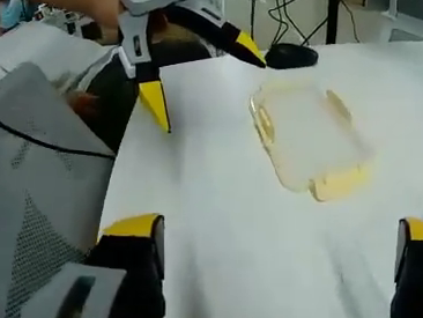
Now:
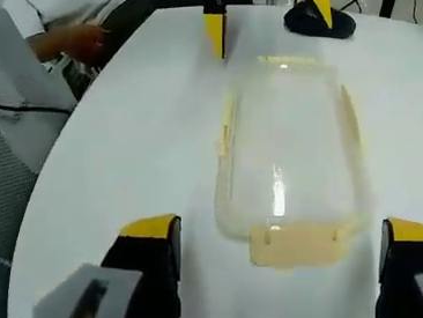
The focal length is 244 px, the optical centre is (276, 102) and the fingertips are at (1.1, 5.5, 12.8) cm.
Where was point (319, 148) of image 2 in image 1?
[325, 129]
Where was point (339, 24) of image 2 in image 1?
[302, 56]
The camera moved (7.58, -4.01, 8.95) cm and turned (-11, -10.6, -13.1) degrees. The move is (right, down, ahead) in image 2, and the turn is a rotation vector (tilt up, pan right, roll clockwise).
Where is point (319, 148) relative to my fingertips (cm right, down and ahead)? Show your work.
Match in image 1: (325, 129)
Lens distortion: small
With the camera's turn undone = (325, 129) rotated by (11, 10.6, 13.1) degrees = (371, 99)
Shift in x = 371 − 319 = 52 px
Pixels from centre = 371 − 276 = 95 px
Depth = (focal length × move right − pixels from centre × move ahead) / shift = (244 × 7.58 − 95 × 8.95) / 52 = (1849.52 − 850.25) / 52 = 999.27 / 52 = 19.2 cm
Right of the camera = (x − centre x) × depth / focal length = (319 − 276) × 19.2 / 244 = 3.4 cm
Down from the camera = (y − centre y) × depth / focal length = (148 − 102) × 19.2 / 244 = 3.6 cm
Offset = (right, down, depth) − fingertips = (3.4, 3.6, 19.2) − (1.1, 5.5, 12.8) = (2.3, -1.9, 6.4) cm
Between the fingers? no
